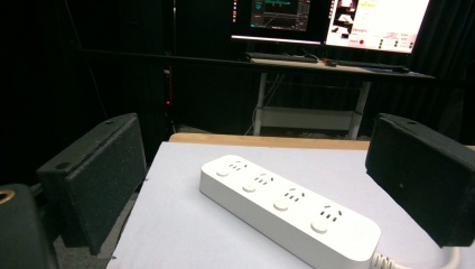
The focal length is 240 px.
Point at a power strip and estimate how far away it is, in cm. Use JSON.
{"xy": [288, 215], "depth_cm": 23.4}
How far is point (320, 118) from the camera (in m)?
1.903
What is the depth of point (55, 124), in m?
1.191
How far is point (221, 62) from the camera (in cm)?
104.6
